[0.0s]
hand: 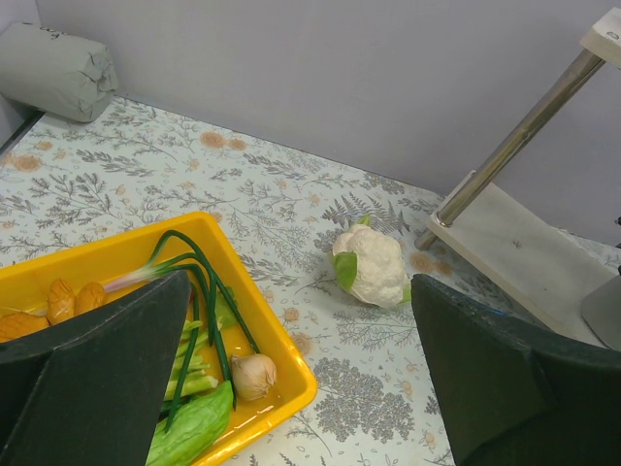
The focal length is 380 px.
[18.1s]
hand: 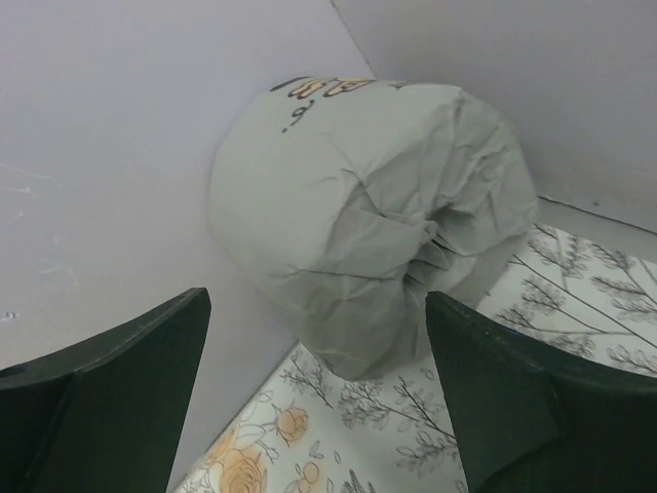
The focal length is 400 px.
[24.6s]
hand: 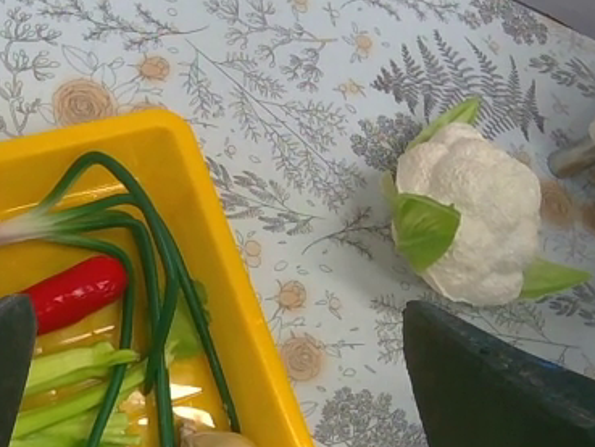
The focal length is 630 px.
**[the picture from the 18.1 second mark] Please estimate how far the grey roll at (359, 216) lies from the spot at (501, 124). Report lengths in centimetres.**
approx 6.2 centimeters

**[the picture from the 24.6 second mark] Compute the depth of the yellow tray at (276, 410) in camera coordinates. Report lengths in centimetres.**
I'd say 31.4 centimeters.

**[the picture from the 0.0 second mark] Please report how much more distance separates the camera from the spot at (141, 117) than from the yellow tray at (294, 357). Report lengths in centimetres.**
It's 22.9 centimeters deeper.

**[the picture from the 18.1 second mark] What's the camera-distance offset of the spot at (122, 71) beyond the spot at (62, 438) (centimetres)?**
10.3 centimeters.

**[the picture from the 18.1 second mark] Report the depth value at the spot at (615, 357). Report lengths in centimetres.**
Looks like 14.2 centimeters.

